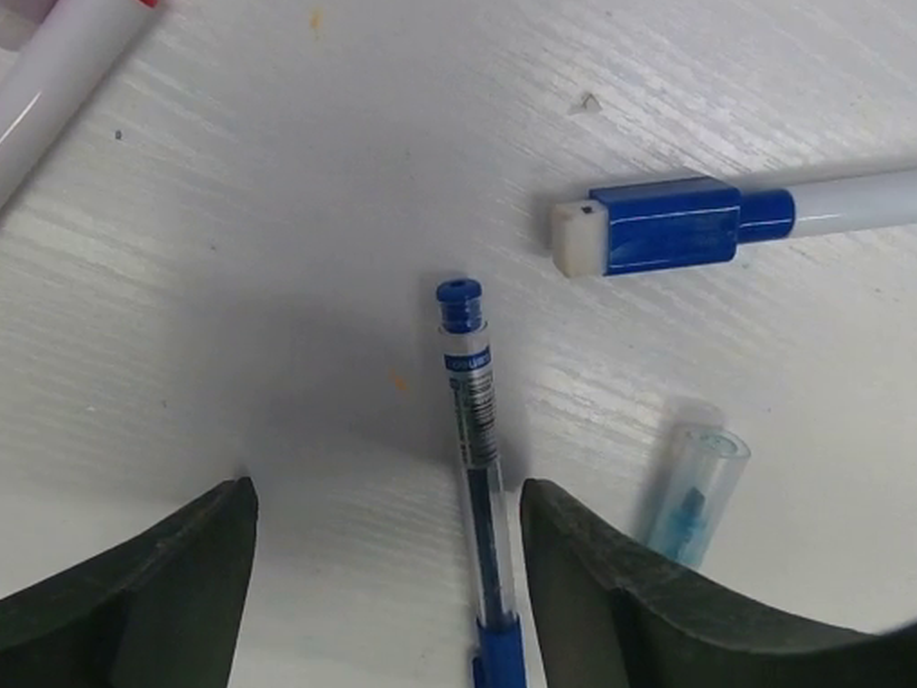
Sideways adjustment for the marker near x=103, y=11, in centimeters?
3.9 left
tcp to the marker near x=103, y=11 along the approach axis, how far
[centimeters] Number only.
2.7
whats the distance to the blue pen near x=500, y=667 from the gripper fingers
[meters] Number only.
0.057
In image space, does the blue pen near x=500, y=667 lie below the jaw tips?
yes
